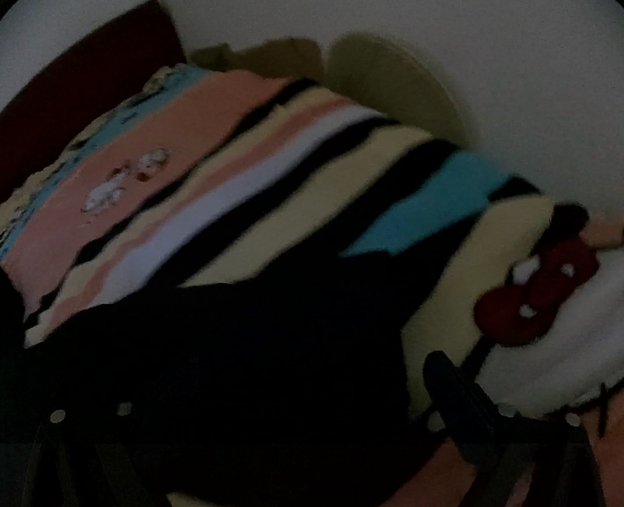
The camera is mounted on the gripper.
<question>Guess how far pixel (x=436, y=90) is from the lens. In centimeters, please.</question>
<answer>~23.6 centimeters.</answer>
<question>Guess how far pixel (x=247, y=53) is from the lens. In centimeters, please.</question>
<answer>~57.1 centimeters.</answer>
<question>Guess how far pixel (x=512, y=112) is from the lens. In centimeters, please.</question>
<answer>~17.2 centimeters.</answer>
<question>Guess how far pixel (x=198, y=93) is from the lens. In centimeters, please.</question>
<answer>~60.3 centimeters.</answer>
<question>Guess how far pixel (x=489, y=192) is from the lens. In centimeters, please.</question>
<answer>~17.1 centimeters.</answer>
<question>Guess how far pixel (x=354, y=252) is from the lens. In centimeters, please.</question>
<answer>~18.3 centimeters.</answer>
